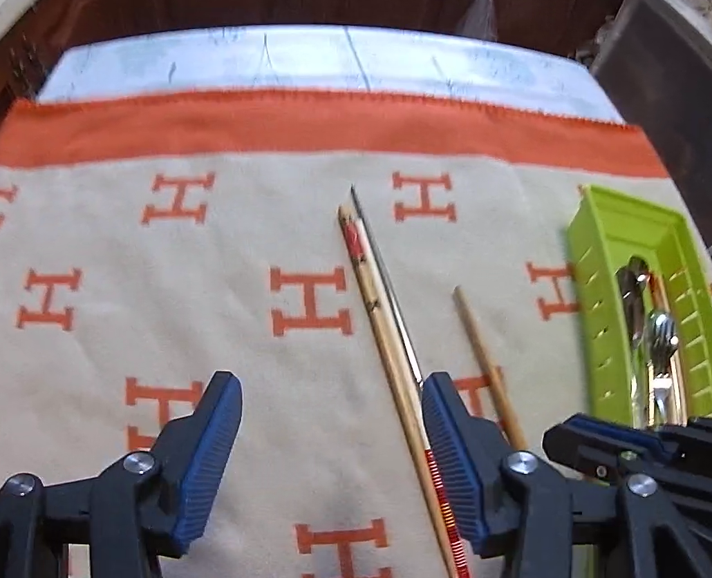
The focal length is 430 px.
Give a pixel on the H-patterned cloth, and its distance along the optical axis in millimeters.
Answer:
(103, 259), 243 millimeters

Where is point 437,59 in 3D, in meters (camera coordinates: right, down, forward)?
(0.091, -0.246, 0.405)

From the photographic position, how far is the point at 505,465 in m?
0.081

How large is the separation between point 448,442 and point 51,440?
221mm

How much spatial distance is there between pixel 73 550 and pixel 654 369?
38.5 centimetres

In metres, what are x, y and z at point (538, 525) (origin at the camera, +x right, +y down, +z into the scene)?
(0.033, 0.043, 0.063)

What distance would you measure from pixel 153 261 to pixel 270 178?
0.101 metres

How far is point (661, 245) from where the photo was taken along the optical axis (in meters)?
0.305

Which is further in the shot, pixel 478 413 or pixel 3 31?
pixel 3 31

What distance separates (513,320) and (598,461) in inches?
5.13

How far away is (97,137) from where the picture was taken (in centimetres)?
28.9

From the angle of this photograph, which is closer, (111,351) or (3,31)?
(111,351)

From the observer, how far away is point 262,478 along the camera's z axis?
7.94 inches

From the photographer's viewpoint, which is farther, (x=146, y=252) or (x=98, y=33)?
(x=98, y=33)

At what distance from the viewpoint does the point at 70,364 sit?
8.25 inches

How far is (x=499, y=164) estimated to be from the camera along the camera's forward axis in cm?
32.8

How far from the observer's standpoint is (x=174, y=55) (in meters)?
0.360

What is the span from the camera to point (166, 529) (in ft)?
0.210

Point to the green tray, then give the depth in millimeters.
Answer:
(587, 239), 270 millimeters
